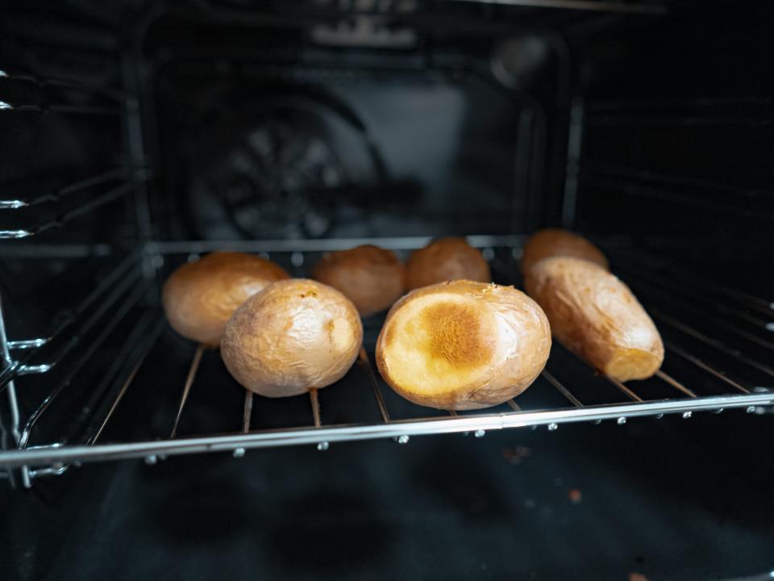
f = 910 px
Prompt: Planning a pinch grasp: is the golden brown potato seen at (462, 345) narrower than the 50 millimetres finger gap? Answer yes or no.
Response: no

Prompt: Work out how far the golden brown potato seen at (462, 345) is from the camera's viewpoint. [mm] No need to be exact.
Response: 438 millimetres

